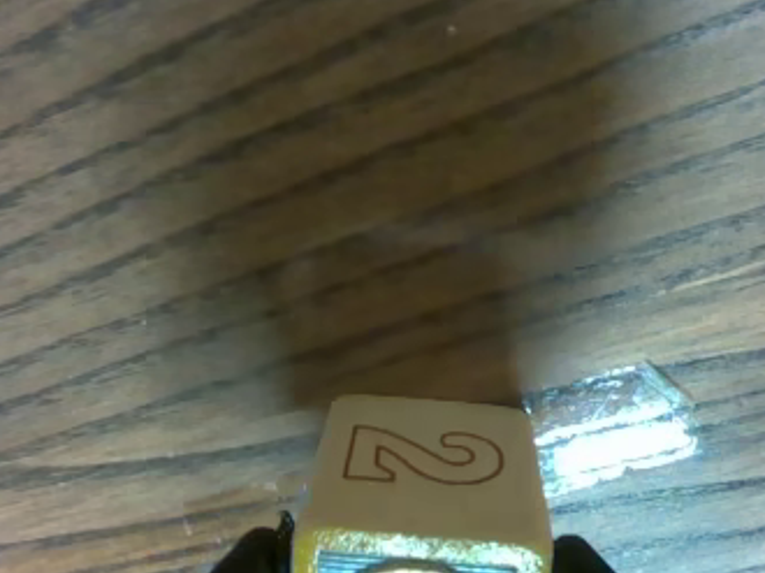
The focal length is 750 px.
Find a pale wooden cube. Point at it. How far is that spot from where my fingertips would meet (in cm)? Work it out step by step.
Where the fingertips would meet: pixel (434, 572), depth: about 9.5 cm
Pale wooden cube: pixel (425, 523), depth: about 8.8 cm
Ahead = object depth - fingertip depth = 8.8 - 9.5 = -0.7 cm
Right of the fingertips: about -0.1 cm
Down from the fingertips: about -0.8 cm
Distance = sqrt(ahead^2 + right^2 + down^2) = sqrt((-0.7)^2 + (-0.1)^2 + (-0.8)^2) = 1.1 cm
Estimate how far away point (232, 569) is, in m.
0.08
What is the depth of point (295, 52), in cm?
9.4
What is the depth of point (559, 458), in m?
0.12
